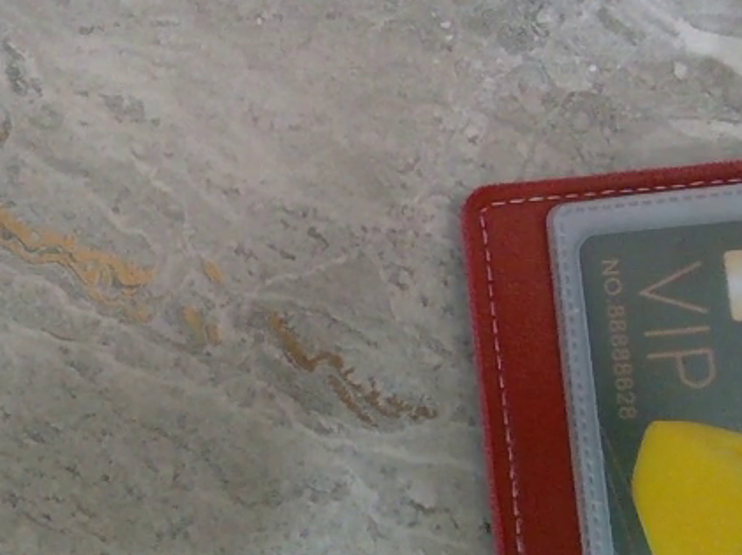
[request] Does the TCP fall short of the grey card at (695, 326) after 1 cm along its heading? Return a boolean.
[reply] true
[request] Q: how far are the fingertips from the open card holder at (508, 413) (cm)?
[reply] 4.2 cm
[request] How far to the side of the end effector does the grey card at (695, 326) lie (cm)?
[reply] right by 6.5 cm
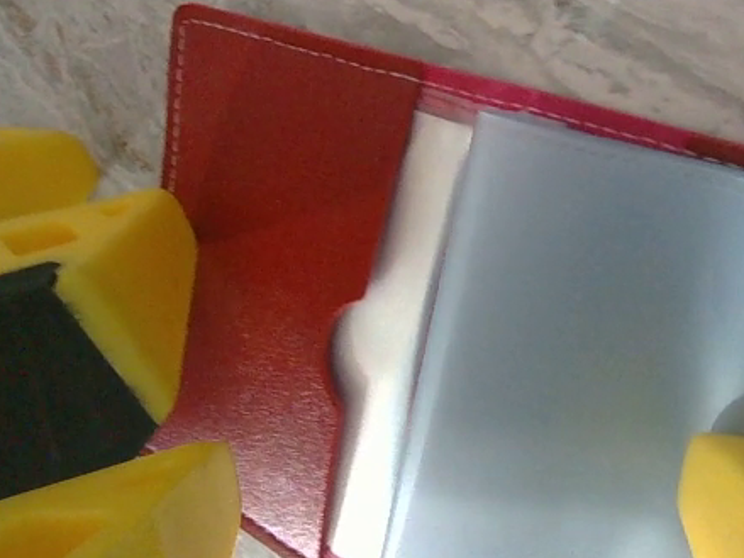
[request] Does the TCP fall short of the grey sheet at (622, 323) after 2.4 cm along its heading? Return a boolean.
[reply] false
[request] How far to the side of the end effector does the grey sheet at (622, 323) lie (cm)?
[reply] right by 2.3 cm
